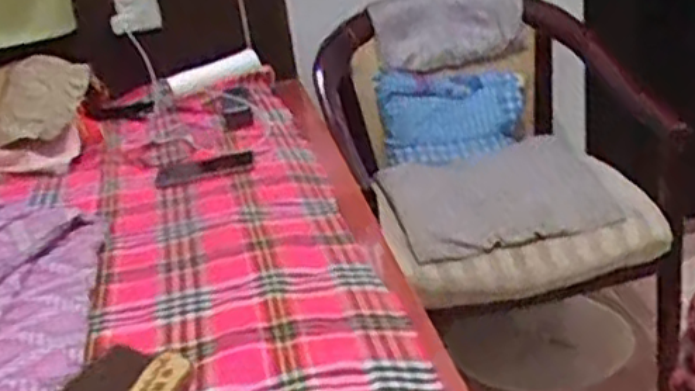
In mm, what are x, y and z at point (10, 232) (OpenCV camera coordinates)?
(-467, 52, 1189)

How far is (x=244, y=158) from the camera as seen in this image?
1.476 metres

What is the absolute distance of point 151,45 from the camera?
192.2 cm

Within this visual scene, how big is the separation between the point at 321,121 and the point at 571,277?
638 mm

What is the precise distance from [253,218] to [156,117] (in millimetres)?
529

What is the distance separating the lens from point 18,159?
4.922ft

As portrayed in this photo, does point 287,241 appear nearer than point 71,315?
No

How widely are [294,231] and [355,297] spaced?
0.729ft

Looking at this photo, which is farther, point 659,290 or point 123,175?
point 659,290

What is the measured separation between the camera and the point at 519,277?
1508 mm

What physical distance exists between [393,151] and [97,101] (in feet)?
2.017

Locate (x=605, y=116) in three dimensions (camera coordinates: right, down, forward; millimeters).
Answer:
(666, -205, 2192)

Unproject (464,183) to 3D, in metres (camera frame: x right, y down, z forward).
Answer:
(0.247, -0.025, 1.789)

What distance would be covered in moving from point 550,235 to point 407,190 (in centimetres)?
33.0

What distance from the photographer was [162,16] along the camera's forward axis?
1.929m

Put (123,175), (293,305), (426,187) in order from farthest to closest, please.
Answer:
(426,187), (123,175), (293,305)

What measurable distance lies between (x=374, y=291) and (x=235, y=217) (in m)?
0.321

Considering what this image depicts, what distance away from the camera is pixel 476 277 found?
4.941 ft

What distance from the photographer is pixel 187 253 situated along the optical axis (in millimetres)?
1187

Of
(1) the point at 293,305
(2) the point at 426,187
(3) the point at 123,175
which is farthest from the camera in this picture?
(2) the point at 426,187

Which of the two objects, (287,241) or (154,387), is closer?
(154,387)

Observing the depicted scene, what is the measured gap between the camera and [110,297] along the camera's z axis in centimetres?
109.1

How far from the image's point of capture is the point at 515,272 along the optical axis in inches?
59.54
